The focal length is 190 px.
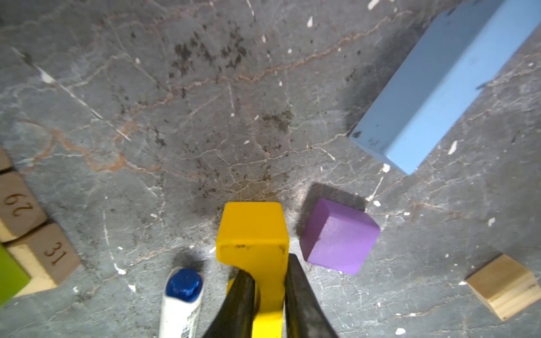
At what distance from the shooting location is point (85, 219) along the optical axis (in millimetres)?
95

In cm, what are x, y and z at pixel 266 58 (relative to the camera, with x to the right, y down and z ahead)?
(-0.1, -4.0, 8.0)

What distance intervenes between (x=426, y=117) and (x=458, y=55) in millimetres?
19

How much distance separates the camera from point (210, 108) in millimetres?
84

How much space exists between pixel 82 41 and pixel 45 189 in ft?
0.218

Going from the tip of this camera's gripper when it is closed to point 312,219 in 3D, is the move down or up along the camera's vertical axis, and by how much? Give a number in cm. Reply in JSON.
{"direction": "up", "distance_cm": 2.1}

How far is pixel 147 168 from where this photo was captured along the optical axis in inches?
3.53

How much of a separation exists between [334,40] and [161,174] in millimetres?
97

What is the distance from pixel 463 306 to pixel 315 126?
0.579 ft

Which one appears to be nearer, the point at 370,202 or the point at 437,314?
the point at 370,202

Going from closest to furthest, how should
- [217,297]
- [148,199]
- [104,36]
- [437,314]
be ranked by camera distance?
[104,36]
[148,199]
[217,297]
[437,314]

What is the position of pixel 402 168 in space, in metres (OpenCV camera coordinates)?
(0.048, 0.003, 0.069)

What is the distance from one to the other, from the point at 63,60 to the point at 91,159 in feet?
0.125

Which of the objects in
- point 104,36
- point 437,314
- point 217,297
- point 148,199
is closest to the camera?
point 104,36

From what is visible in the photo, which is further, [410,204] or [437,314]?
[437,314]

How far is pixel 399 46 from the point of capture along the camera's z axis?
83 mm

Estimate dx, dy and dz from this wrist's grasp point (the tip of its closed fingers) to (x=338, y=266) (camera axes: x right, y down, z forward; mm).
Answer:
(36, 0, 4)

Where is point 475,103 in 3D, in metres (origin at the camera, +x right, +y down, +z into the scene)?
(0.103, -0.026, 0.094)

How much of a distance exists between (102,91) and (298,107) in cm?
8.3

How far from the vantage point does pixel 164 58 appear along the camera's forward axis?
0.077 metres

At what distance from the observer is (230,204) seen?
92 millimetres

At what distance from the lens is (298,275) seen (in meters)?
0.078

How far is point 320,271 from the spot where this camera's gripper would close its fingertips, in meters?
0.043

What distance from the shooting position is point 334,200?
0.340 ft

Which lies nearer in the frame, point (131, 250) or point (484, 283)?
point (131, 250)

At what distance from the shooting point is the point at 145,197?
0.094 metres

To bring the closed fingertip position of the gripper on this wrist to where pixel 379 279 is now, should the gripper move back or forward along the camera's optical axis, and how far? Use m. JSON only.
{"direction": "forward", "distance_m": 0.031}
